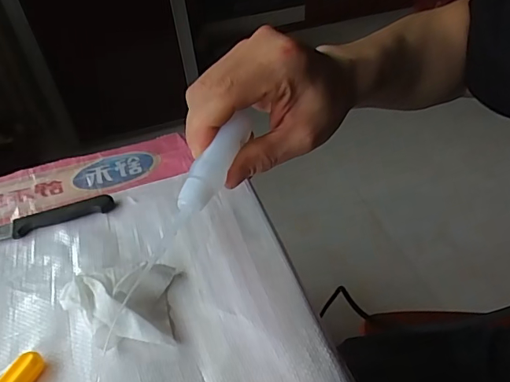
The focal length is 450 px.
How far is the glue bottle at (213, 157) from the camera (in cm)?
25.9
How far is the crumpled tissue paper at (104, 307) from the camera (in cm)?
34.4
